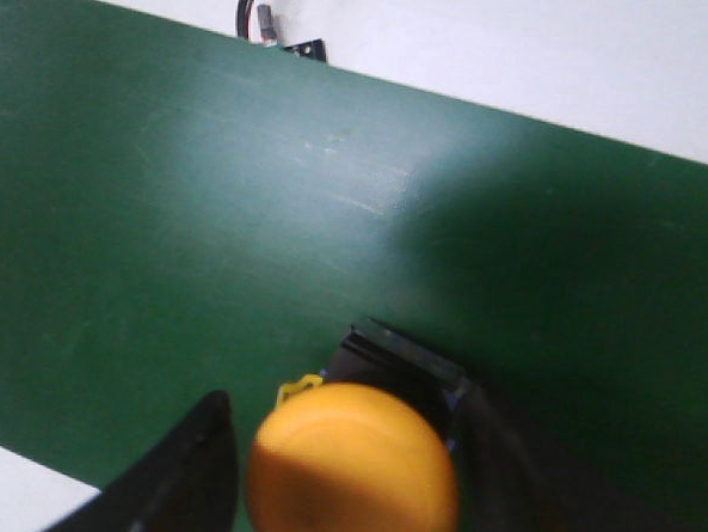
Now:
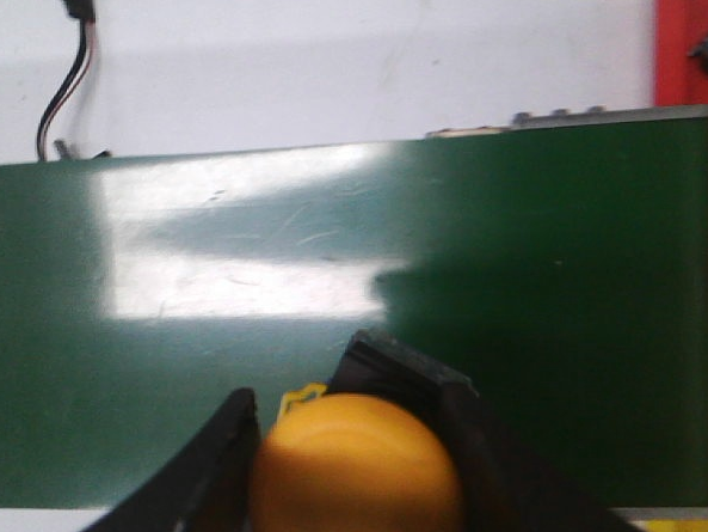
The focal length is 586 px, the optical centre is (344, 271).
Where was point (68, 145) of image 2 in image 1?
[274, 15]
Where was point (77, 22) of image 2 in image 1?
out of view
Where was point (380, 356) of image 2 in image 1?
moved
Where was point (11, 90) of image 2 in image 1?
out of view
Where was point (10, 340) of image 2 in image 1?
[158, 279]
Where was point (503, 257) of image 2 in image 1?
out of view
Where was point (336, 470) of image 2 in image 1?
moved
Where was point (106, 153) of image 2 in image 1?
[323, 44]
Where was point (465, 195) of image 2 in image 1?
out of view
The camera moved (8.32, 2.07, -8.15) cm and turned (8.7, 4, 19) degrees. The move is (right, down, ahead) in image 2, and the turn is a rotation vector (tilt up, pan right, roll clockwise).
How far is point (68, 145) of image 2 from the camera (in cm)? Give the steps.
Match in image 1: (274, 15)
Lens distortion: small
With the camera's turn undone = (274, 15) rotated by (-8.7, -4, -19) degrees = (174, 152)
Parallax in x = 174 - 68 = 106 px
Pixels from centre = 174 - 344 = -170 px
Depth = (focal length × move right - pixels from centre × move ahead) / parallax = (586 × 8.32 - (-170) × (-8.15)) / 106 = (4875.52 - 1385.5) / 106 = 3490.02 / 106 = 32.9 cm
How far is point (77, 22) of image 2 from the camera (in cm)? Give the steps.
Match in image 1: out of view, so can't triangulate
Estimated depth ≈ 33.5 cm
